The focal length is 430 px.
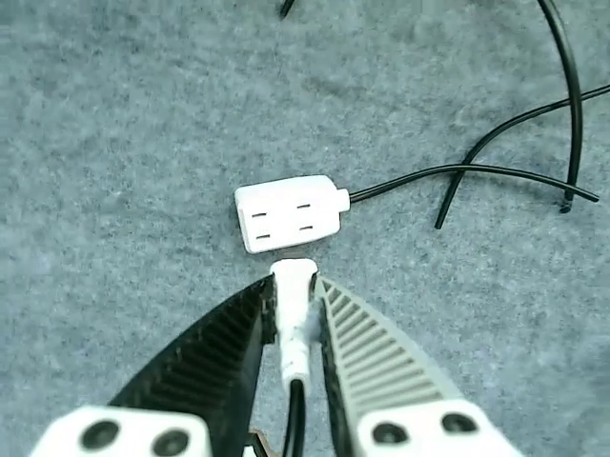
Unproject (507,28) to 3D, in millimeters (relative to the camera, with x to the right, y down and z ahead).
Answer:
(98, -97, 209)

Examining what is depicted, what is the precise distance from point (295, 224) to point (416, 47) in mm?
104

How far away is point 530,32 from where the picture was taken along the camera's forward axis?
21.0 cm

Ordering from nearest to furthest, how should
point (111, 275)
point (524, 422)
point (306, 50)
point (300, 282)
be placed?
1. point (300, 282)
2. point (306, 50)
3. point (111, 275)
4. point (524, 422)

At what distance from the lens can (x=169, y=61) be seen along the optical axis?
206 mm

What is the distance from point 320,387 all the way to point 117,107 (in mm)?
191

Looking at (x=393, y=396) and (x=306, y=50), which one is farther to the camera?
(x=306, y=50)

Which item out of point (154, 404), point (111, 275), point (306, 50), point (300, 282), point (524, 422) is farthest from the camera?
point (524, 422)

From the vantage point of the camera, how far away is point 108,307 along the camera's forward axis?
23.8 cm

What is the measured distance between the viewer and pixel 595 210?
236 mm

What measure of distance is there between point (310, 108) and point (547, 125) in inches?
4.83

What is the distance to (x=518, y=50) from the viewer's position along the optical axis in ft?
0.696

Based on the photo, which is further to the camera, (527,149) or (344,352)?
(527,149)

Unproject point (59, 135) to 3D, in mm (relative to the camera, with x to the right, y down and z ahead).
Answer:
(-120, -46, 212)

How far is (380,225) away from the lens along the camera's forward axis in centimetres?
23.3

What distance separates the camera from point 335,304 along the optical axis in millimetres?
119

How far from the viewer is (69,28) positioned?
20.0 cm

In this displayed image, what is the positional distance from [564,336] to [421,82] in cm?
17.3

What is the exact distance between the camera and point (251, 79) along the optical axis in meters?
0.209

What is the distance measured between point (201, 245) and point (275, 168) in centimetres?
5.7

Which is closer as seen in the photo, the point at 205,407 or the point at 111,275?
the point at 205,407

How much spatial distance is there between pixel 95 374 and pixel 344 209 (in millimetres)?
171

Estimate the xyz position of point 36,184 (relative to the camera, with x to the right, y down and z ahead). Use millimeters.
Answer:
(-135, -23, 218)
